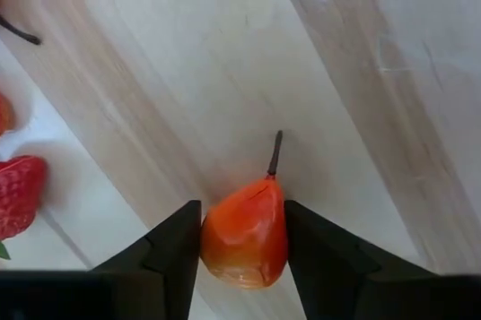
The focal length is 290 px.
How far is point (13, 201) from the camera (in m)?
0.11
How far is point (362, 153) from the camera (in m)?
0.10
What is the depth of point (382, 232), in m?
0.10
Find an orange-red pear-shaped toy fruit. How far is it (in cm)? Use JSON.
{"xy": [244, 235], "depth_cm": 9.0}
